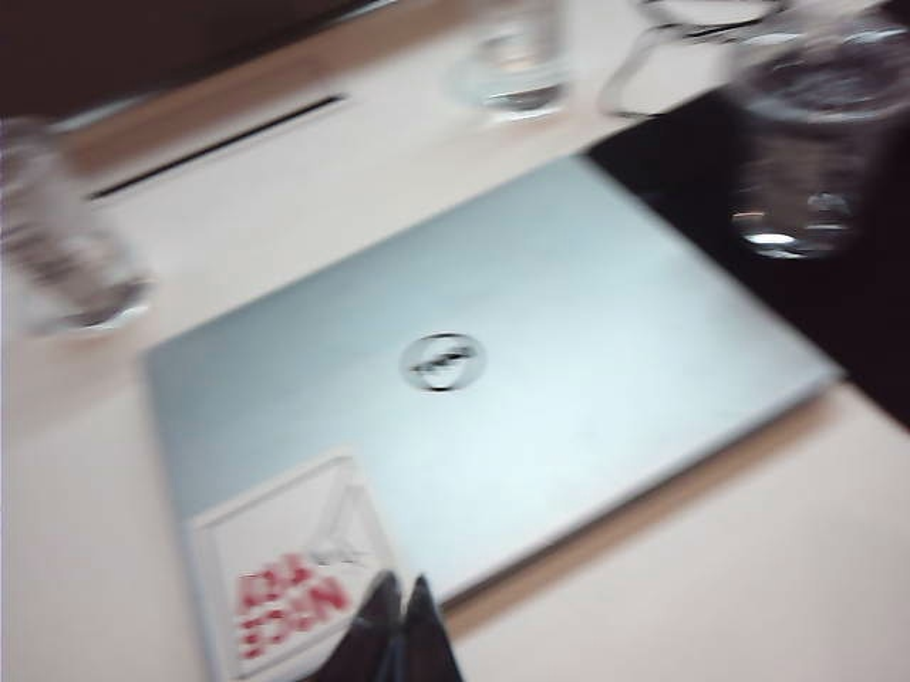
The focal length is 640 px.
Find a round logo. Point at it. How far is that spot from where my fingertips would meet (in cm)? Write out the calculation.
Where the fingertips would meet: pixel (403, 601), depth ≈ 9.5 cm
Round logo: pixel (441, 361), depth ≈ 36.3 cm
Ahead = object depth - fingertip depth = 36.3 - 9.5 = 26.8 cm
Right of the fingertips ≈ -0.5 cm
Down from the fingertips ≈ -2.7 cm
Total distance = √(ahead² + right² + down²) = √(26.8² + (-0.5)² + (-2.7)²) = 26.9 cm
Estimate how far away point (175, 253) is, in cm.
50.0
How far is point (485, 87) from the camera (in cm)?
57.0
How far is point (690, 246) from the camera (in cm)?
40.3
